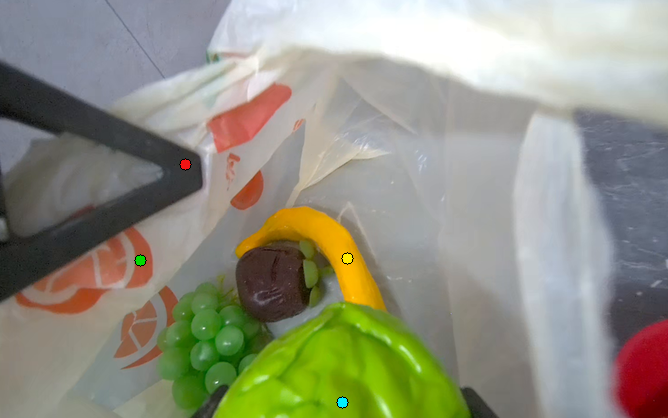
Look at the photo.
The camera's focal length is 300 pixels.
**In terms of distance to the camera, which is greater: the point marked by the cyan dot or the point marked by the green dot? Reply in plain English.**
I'd go with the point marked by the green dot.

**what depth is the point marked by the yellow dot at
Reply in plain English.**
The camera is 233 mm from the point marked by the yellow dot.

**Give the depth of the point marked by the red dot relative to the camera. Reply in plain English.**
The depth is 121 mm.

